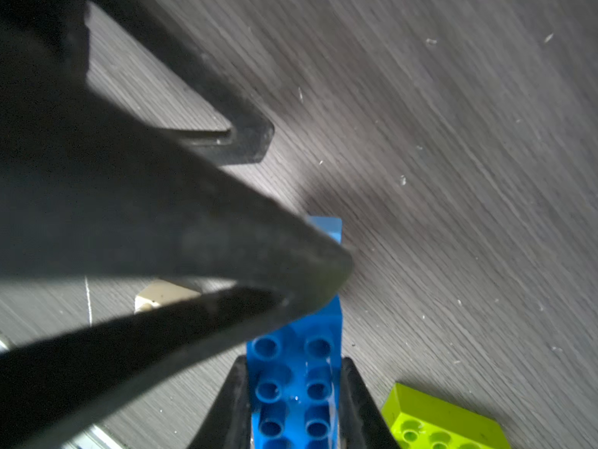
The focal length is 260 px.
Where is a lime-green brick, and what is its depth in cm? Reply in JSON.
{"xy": [429, 424], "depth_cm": 13.7}
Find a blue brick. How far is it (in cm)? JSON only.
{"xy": [294, 357], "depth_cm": 7.7}
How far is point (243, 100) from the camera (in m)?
0.084
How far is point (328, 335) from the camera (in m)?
0.075
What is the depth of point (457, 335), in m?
0.140
